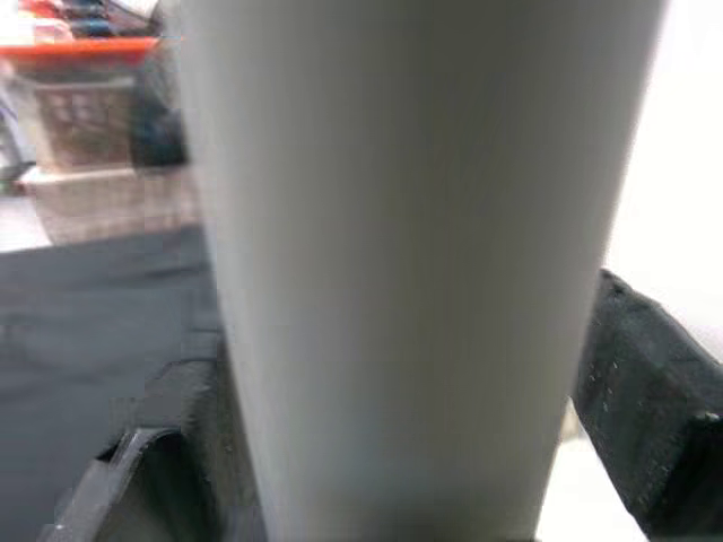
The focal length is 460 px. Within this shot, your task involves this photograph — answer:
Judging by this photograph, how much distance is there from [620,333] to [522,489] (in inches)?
1.13

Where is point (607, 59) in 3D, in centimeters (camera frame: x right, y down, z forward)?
(2.1, -1.8, 3.9)

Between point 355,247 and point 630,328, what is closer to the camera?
point 355,247

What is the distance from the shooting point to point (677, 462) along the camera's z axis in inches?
2.40

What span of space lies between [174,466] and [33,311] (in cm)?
54.8

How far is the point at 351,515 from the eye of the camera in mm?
60

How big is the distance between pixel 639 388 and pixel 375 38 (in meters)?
0.063

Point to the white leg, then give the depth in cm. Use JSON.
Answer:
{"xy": [419, 226], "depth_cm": 4.2}

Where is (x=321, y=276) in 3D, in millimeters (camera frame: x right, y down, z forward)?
(-4, 1, 47)

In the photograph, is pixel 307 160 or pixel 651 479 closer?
pixel 307 160

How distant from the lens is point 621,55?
4.0 cm

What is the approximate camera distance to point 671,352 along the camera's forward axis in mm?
66

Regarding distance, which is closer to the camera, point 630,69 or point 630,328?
point 630,69

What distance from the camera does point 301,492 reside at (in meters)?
0.063

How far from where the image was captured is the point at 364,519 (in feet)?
0.196

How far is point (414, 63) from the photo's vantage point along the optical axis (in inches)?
1.40

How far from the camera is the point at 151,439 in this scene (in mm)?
58
